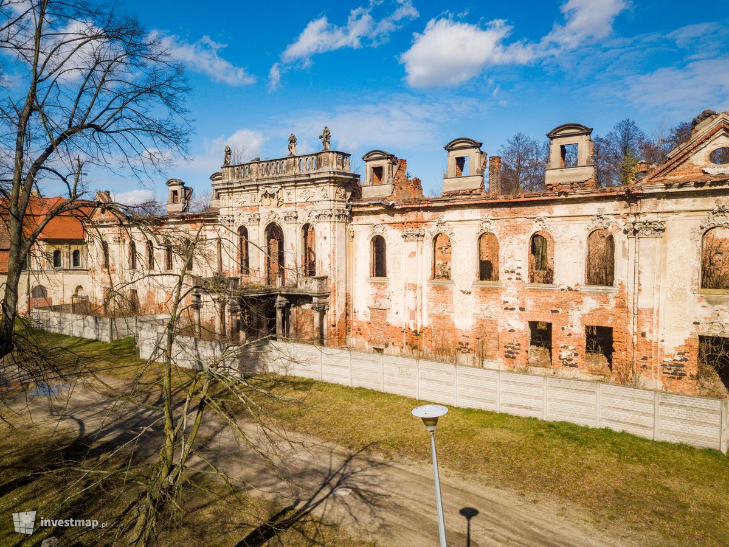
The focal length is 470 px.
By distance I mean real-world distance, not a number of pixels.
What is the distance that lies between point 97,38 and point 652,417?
16.2 m

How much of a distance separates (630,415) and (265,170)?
19.4 m

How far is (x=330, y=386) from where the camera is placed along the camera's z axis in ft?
59.7

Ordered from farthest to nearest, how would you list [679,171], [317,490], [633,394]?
[679,171], [633,394], [317,490]

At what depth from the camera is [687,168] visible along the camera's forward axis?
626 inches

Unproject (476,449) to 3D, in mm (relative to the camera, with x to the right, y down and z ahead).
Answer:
(3111, 4887, 12967)

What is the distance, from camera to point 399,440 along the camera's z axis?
13.7 m

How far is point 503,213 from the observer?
19278 millimetres

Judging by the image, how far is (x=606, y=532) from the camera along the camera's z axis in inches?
367

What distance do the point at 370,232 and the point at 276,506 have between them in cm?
1442

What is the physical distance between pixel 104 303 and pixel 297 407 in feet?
31.6

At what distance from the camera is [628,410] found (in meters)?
13.3

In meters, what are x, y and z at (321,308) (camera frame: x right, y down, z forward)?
(-2.05, 1.64, 22.10)

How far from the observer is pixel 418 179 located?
24.5 meters

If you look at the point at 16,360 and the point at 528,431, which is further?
the point at 528,431

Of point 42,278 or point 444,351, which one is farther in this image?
point 42,278

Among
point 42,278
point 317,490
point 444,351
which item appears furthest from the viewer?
point 42,278

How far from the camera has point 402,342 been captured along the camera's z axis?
21.8 metres

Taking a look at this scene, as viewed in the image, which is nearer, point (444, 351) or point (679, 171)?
point (679, 171)

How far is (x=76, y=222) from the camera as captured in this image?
145 ft

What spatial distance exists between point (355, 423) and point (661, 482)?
8328 millimetres

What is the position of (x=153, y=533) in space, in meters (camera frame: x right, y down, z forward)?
(-2.71, 3.33, 5.99)

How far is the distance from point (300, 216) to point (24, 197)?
49.2 ft
